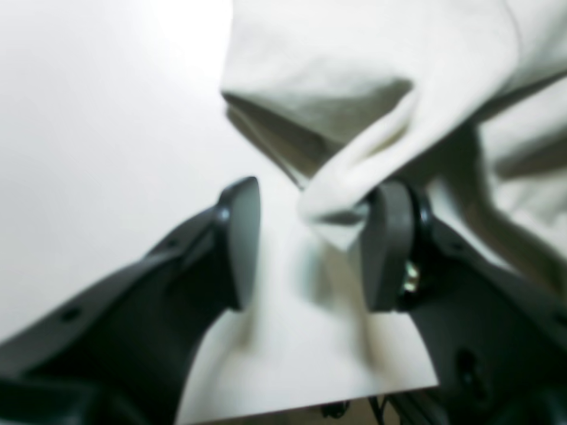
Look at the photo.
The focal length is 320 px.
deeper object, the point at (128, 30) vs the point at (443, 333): the point at (128, 30)
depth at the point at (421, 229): 0.082 metres
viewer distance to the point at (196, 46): 0.135 metres
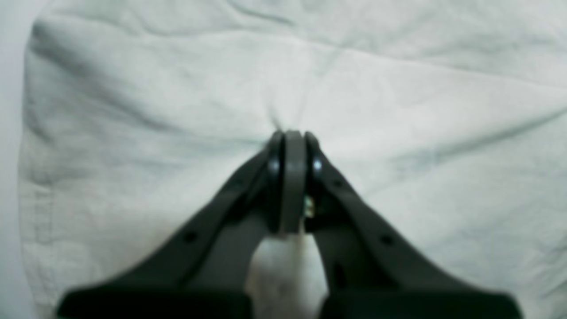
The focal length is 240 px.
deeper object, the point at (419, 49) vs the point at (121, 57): the point at (419, 49)
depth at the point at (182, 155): 0.121 metres
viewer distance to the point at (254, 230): 0.091 metres
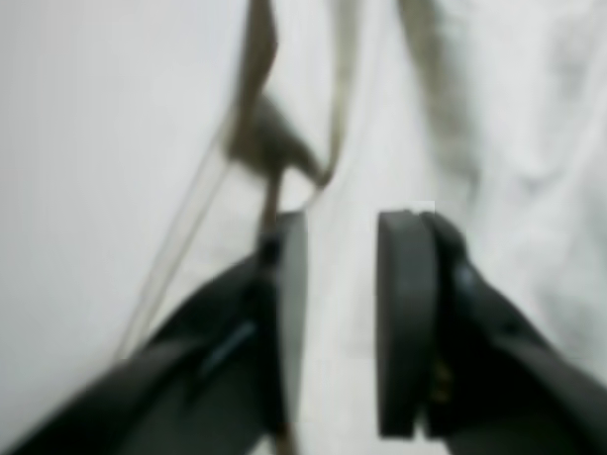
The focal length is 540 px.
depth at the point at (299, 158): 0.201 metres
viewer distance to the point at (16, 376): 0.189 metres
